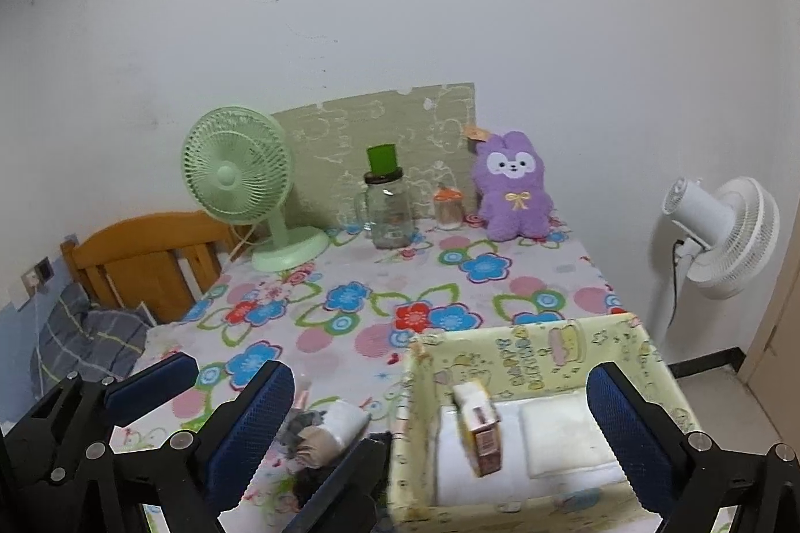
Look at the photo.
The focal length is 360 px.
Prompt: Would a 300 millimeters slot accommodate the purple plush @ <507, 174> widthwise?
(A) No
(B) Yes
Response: B

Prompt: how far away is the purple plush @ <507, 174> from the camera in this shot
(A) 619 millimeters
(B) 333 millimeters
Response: A

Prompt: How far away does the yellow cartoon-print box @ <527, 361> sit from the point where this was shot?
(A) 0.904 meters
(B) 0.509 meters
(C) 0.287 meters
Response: C

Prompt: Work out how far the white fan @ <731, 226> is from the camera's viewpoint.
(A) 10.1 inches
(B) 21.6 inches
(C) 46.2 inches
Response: B

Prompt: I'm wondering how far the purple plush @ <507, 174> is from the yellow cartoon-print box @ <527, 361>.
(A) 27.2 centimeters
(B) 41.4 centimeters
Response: B

